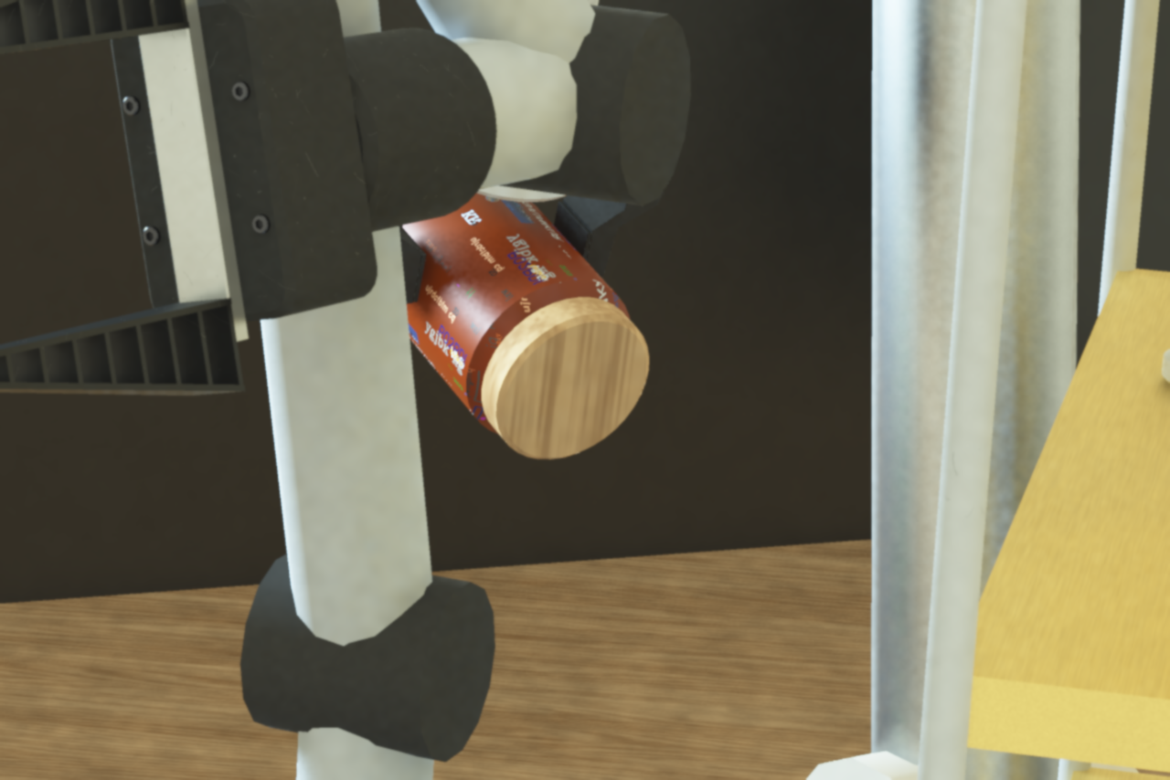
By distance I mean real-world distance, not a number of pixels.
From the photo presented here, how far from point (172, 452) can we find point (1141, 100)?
3502mm

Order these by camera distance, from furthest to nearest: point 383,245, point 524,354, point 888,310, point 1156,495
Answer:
point 524,354, point 888,310, point 383,245, point 1156,495

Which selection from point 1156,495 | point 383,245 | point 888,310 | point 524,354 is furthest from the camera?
point 524,354

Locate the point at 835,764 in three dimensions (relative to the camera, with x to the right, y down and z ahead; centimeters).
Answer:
(7.8, 11.7, 122.3)

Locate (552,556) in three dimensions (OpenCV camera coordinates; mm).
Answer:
(-40, 203, 4772)

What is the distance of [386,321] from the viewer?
1.133 metres

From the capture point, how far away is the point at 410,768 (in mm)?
1200

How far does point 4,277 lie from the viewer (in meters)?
4.420

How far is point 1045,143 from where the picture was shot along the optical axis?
1.178 meters

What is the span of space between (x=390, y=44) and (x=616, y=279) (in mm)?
3652

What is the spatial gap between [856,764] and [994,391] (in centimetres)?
47.0

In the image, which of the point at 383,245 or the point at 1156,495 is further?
the point at 383,245

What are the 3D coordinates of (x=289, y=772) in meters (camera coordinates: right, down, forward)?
(-0.306, 0.395, 4.049)

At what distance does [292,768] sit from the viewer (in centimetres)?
405.9

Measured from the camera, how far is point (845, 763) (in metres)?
1.219

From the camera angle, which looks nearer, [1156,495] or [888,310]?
[1156,495]

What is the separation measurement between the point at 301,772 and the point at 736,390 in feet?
11.842

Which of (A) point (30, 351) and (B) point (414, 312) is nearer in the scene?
(A) point (30, 351)

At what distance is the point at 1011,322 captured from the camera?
1.183 m

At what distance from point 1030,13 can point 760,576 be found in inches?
142.18

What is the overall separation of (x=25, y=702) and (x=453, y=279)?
2.883 meters

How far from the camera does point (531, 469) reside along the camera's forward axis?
4730mm

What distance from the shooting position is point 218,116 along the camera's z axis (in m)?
0.997
